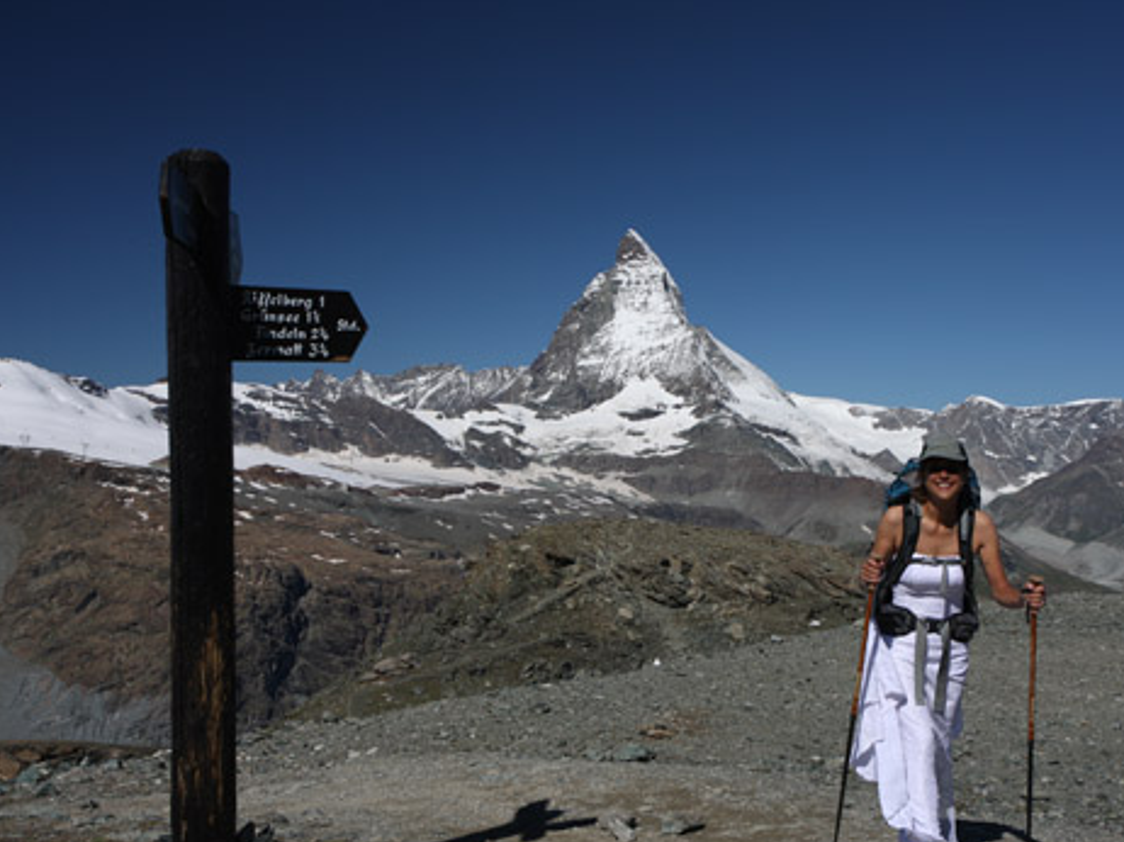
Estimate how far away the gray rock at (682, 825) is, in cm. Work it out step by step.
Edges: (661, 825), (704, 826)
Actual size ≈ 33.6 cm
Size in pixels = √((704 - 661)² + (826 - 825)²) = 43 px
Focal length ≈ 1030 px
Depth = focal length · actual size / size in pixels = 1030 · 33.6 / 43 = 804.8 cm
